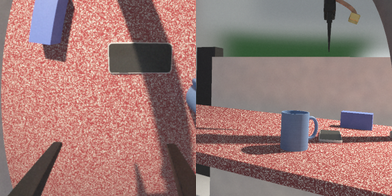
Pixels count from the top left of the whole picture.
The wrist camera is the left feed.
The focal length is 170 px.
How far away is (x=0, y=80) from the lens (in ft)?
2.131

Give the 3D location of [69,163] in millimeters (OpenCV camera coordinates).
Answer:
(-99, 217, 529)

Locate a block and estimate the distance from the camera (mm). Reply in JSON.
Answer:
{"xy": [49, 14], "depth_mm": 305}

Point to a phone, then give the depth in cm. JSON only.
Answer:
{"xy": [139, 57], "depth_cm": 37.0}

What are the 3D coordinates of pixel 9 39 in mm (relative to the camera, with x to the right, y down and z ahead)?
(-247, -155, 399)

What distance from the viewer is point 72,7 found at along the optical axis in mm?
353

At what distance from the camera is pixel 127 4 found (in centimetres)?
33.5

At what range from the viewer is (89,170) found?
53.2 cm

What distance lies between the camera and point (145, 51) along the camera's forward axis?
14.28 inches

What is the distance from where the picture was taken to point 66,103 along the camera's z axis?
1.464 ft

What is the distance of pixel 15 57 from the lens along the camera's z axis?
16.38 inches

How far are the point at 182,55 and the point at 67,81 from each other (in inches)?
11.64

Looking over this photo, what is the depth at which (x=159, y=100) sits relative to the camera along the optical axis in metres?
0.411
